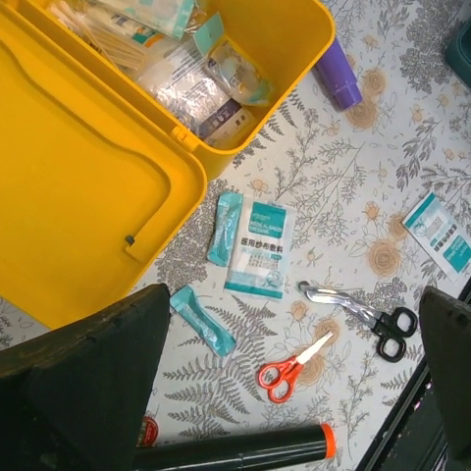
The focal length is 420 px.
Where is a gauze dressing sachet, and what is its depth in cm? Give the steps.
Location: (258, 269)
Opposite edges: (253, 295), (272, 203)
Apparent size = sqrt((272 - 253)^2 + (295 - 203)^2) = 94 px
Actual size: about 9.6 cm
Depth = focal length * actual size / apparent size = 420 * 9.6 / 94 = 42.9 cm
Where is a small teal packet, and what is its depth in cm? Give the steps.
Location: (220, 340)
Opposite edges: (177, 292), (231, 350)
Apparent size = sqrt((231 - 177)^2 + (350 - 292)^2) = 79 px
Actual size: about 7.7 cm
Depth = focal length * actual size / apparent size = 420 * 7.7 / 79 = 40.9 cm
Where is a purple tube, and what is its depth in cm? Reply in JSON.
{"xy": [333, 68], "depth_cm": 44.9}
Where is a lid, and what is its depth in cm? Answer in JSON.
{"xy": [41, 188], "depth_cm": 30.4}
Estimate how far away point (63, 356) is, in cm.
8.3
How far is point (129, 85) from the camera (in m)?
0.29
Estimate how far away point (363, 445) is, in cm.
45.0
